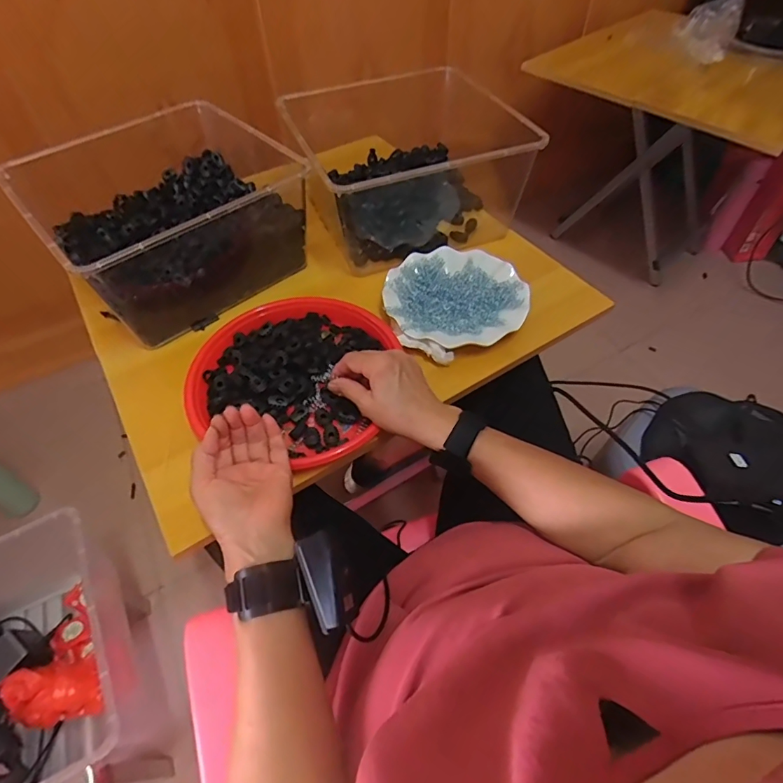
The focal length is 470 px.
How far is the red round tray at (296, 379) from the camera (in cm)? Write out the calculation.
Endpoints: (200, 348), (399, 347)
Real size ≈ 23.1 cm
Apparent size = √((399 - 200)² + (348 - 347)²) = 199 px
Distance from the camera = focal length · real size / apparent size = 470 · 23.1 / 199 = 54.6 cm
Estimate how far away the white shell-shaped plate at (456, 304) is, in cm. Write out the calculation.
Endpoints: (383, 304), (530, 304)
Real size ≈ 19.0 cm
Apparent size = 530 - 383 = 147 px
Distance from the camera = focal length · real size / apparent size = 470 · 19.0 / 147 = 60.7 cm
